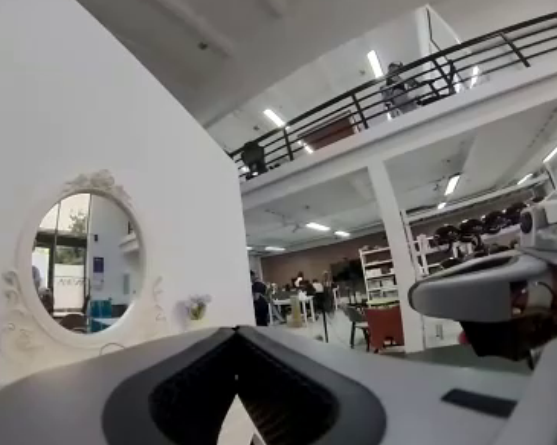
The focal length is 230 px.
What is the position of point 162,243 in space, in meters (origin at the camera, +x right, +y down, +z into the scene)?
(-0.568, 0.109, 1.041)

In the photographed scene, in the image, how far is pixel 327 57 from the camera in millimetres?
4351

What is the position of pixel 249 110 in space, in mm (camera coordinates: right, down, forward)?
(-662, -2819, 5352)

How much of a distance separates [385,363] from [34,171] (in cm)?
109.4

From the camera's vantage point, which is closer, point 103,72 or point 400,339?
point 103,72

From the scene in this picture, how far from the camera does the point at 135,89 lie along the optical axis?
1097mm

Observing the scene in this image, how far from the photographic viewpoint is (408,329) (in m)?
2.489

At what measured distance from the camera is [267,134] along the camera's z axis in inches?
170.18

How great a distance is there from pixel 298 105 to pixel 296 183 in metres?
2.896

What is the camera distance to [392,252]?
9.099 feet

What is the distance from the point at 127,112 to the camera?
1.016m

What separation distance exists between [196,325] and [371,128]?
10.255ft

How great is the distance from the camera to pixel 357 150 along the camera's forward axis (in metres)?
3.159

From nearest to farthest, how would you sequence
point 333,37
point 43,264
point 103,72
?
point 43,264, point 103,72, point 333,37

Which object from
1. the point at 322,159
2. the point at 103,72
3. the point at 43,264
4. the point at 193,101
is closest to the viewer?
the point at 43,264

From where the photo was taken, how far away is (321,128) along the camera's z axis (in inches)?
143.95

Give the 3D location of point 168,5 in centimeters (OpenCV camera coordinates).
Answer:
(-182.0, -398.1, 283.9)

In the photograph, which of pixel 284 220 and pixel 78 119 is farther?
pixel 284 220

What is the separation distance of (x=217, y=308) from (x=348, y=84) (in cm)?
584.6

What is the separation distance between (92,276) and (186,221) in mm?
594

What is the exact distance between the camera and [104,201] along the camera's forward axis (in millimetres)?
838

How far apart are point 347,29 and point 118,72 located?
4.787m
